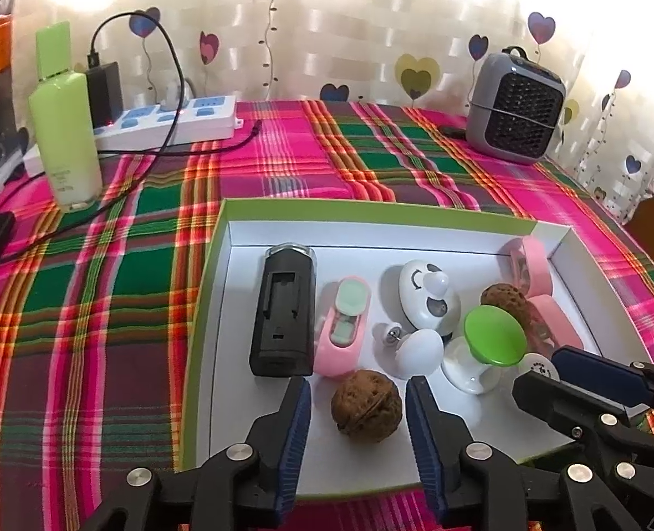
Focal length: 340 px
**Question:** What distance is there between the walnut at (366, 405) and the white tray at (225, 277)? Give it in m. Leave out the unit.
**Answer:** 0.111

**Question:** Q: distance between the spot at (366, 237) and the spot at (453, 56)? Give it in m. Leave out the unit.
**Answer:** 0.421

**Question:** Depth order question: does the spot at (169, 411) come after the walnut at (366, 405) going away from the camera? Answer yes or no.
**Answer:** Yes

**Question:** Tell me the distance between the spot at (403, 16) and the spot at (507, 31). Give it in m. Leave out the unit.
**Answer:** 0.194

